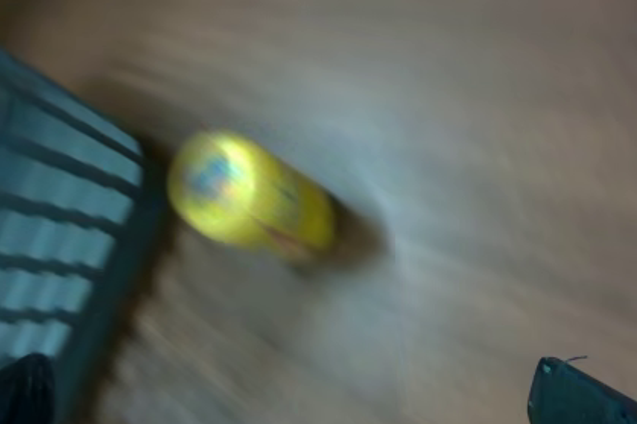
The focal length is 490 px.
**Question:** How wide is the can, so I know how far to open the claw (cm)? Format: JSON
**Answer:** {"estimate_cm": 5.2}

